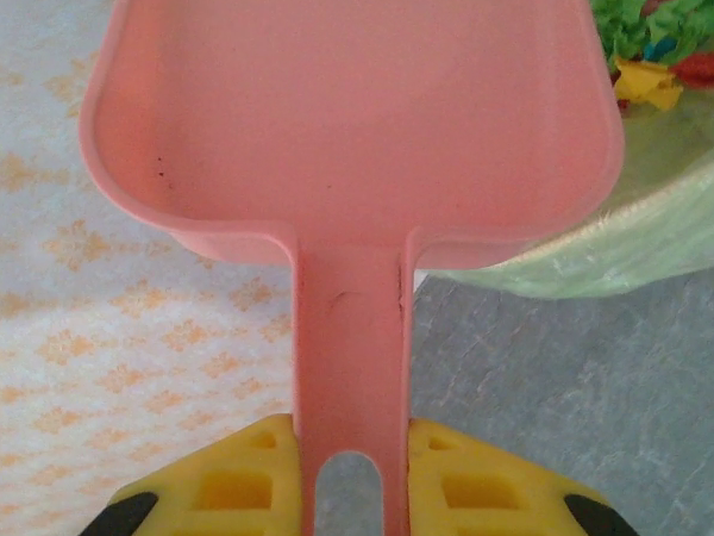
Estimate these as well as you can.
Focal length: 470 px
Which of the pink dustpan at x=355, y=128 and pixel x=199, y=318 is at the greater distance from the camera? Pixel x=199, y=318
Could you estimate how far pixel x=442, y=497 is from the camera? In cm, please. 6.4 cm
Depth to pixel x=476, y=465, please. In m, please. 0.071 m
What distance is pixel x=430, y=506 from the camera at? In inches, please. 2.4 in
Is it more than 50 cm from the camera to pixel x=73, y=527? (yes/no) Yes
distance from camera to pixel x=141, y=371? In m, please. 0.563 m
